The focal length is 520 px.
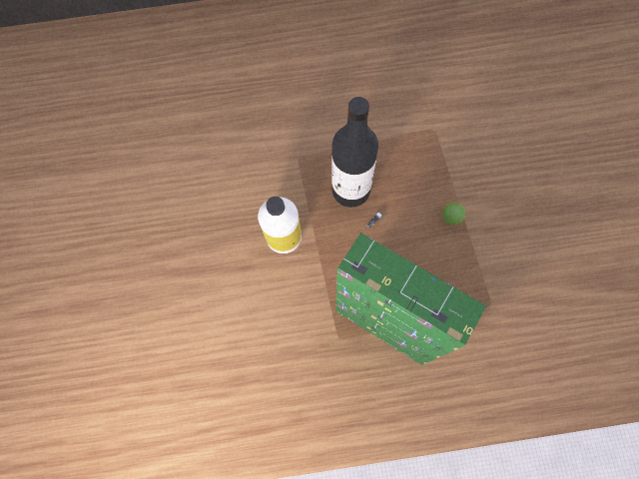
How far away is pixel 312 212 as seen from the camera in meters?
1.02

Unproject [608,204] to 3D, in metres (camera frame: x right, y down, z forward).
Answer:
(0.561, -0.069, 1.009)

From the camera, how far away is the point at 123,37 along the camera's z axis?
3.787ft

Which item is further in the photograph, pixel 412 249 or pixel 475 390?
pixel 412 249

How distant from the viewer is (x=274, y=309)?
3.151 feet

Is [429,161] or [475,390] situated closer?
[475,390]

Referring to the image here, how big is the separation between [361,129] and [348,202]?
234 mm

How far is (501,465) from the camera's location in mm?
1651

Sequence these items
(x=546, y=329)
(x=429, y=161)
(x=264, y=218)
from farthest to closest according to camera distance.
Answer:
1. (x=429, y=161)
2. (x=546, y=329)
3. (x=264, y=218)

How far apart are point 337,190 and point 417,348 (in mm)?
327

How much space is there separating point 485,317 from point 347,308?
27.2cm

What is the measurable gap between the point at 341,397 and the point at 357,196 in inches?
14.32

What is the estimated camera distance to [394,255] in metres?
0.66

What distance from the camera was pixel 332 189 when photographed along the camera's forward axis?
3.282 ft

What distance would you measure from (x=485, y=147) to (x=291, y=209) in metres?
0.44

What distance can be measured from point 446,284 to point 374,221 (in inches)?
14.35

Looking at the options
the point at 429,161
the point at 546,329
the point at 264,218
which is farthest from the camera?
the point at 429,161

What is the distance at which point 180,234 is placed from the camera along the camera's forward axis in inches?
39.76

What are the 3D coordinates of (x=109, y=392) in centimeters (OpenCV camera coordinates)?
(-37.2, 27.2, 92.2)

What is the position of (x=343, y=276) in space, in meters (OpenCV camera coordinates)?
(0.032, 0.049, 0.678)

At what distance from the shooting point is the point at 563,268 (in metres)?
0.97

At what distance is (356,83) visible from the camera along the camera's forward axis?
1105mm

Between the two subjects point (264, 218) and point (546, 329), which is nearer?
point (264, 218)
